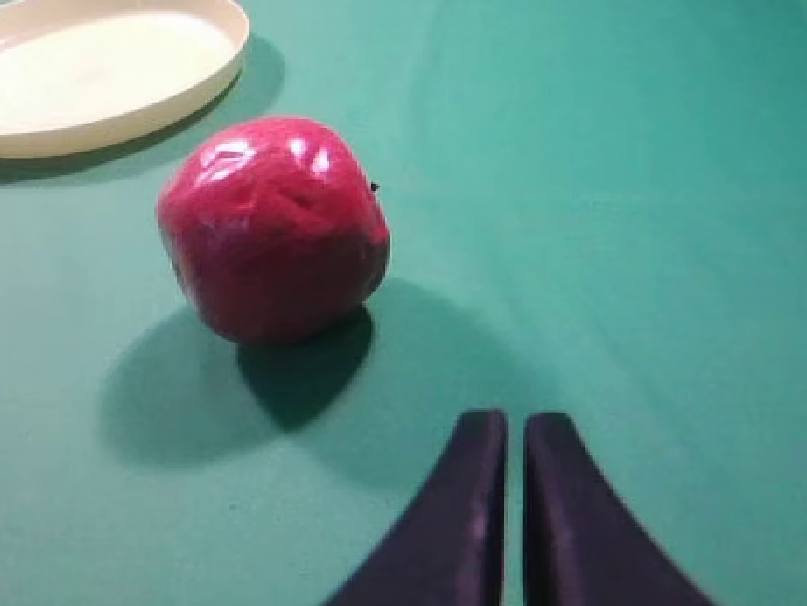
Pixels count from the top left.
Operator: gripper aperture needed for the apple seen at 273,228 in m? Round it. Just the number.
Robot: 0.07
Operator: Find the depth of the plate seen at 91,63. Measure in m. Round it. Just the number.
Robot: 0.51
